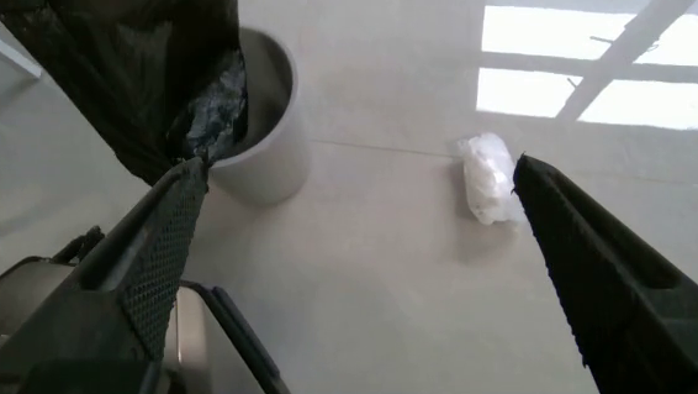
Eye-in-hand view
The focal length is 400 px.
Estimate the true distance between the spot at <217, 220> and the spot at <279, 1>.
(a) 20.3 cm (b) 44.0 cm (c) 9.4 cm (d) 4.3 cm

(b) 44.0 cm

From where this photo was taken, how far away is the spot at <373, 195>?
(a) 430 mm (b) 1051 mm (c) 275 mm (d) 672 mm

(d) 672 mm

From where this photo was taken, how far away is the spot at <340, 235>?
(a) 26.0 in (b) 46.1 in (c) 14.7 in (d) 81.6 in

(a) 26.0 in

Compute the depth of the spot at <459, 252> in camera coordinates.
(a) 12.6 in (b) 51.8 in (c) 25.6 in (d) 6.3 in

(c) 25.6 in

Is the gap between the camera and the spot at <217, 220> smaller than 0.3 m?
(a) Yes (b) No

(b) No

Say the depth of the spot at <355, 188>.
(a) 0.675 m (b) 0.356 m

(a) 0.675 m

